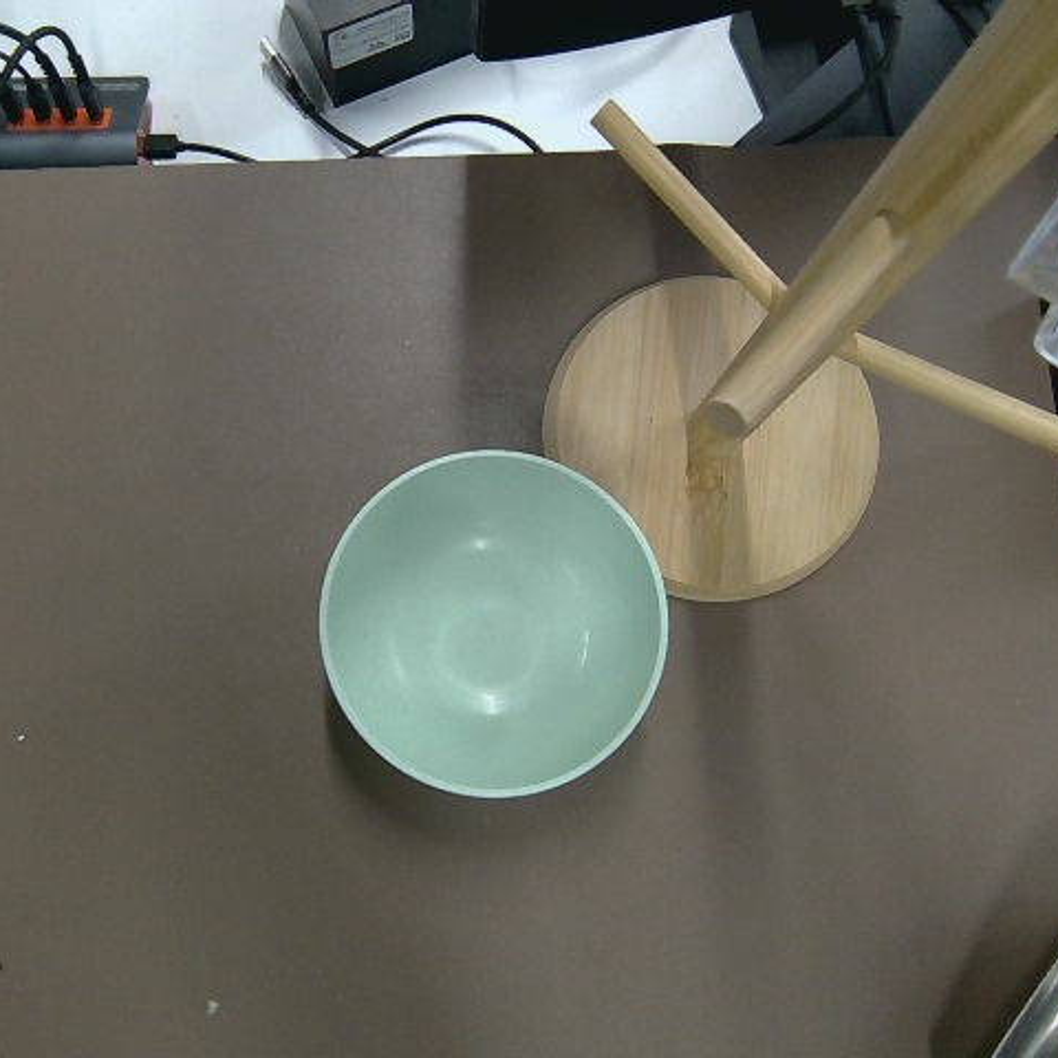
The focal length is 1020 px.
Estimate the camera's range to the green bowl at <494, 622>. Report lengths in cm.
44.0 centimeters.
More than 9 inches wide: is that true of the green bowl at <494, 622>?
Nope.
